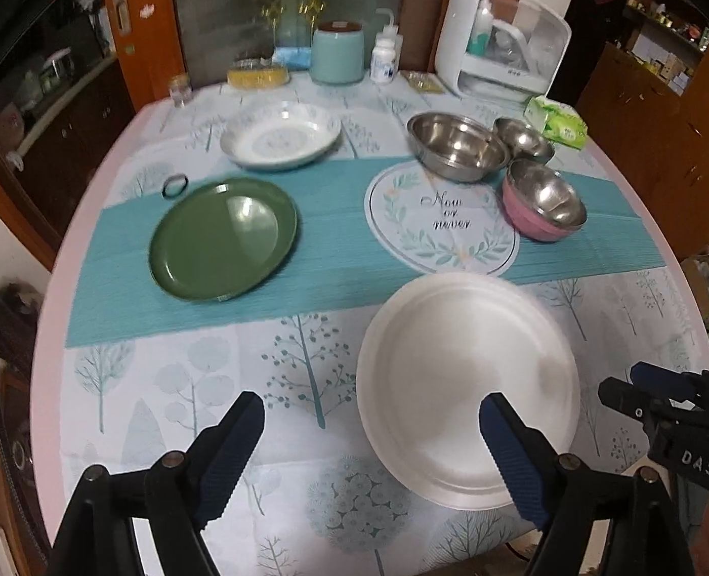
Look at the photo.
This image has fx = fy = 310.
> Which one is deeper in the image, the surface at (323, 174) or the surface at (334, 273)?
surface at (323, 174)
> What's nearer the camera in this picture, the round table seen at (118, 356) or the surface at (210, 488)?
surface at (210, 488)
> Which is nearer in depth, the surface at (299, 134) or the surface at (419, 105)?
surface at (299, 134)
> Distance of the surface at (473, 375) from the lens (m)? Roughly is fine.
0.27
> What's the camera depth reading for the surface at (619, 188) (m)? Roughly is fine.
0.48
> How far does the round table seen at (118, 356) sit from the surface at (419, 105) (m)? Roughly is fine.
0.62
